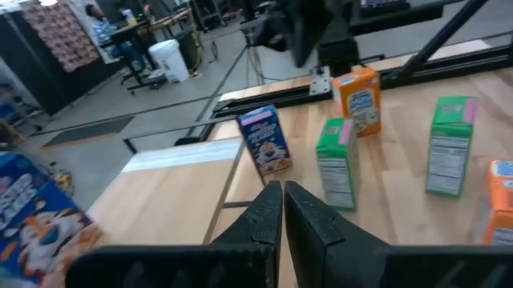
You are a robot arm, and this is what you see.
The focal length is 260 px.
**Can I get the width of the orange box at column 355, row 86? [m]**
0.078m.

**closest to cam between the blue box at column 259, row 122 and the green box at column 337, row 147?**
The green box.

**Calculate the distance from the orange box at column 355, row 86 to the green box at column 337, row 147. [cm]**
17.9cm.

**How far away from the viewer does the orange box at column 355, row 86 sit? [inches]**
17.9in.

